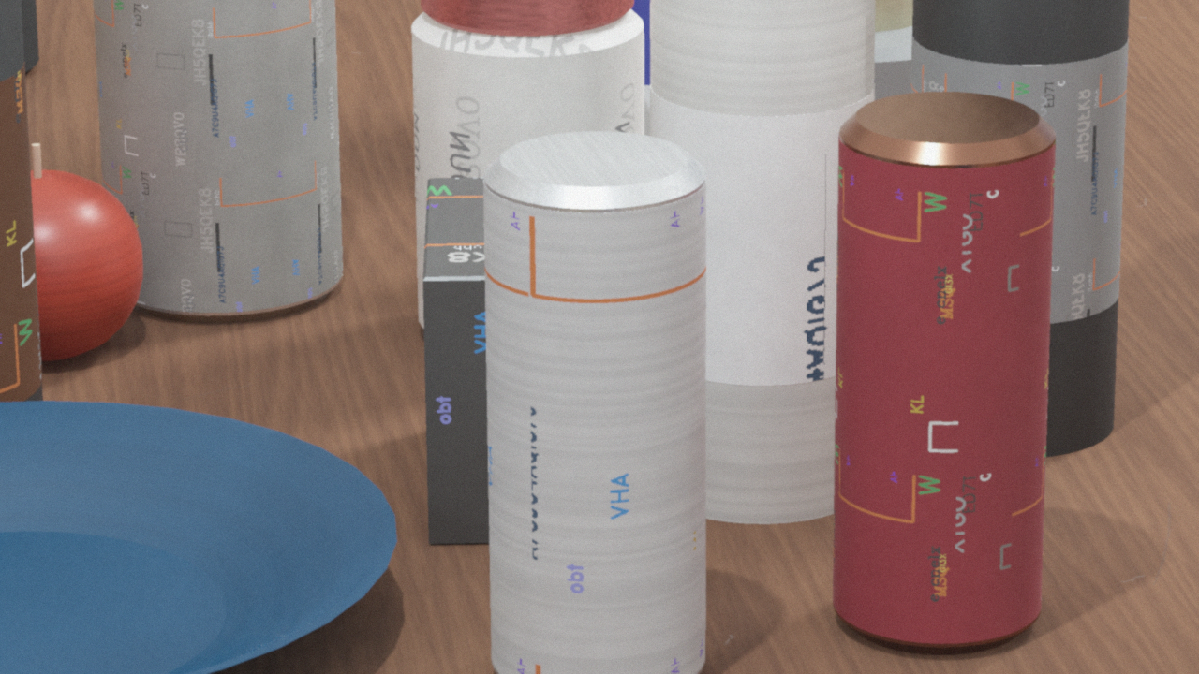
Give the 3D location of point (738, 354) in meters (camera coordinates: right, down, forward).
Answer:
(0.037, 0.005, 1.109)

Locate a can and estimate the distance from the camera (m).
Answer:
(941, 370), 1.012 m

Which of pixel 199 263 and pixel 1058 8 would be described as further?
pixel 199 263

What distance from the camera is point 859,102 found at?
1.10 meters

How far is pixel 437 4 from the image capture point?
1.22 m

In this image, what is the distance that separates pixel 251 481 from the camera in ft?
3.64

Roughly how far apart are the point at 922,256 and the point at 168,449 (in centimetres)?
23.7

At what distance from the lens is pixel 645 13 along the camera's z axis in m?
1.30

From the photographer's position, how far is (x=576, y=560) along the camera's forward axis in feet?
3.26

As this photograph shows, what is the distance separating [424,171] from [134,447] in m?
0.15

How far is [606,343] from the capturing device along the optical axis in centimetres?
97.5

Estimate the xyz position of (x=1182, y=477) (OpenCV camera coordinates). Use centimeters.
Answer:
(16.2, 3.9, 115.5)

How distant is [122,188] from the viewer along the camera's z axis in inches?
50.26

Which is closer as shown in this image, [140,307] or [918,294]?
[918,294]

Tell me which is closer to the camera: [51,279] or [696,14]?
[696,14]

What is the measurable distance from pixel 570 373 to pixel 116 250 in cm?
28.9

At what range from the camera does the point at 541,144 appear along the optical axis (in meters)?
1.00

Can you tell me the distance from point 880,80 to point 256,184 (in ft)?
0.90
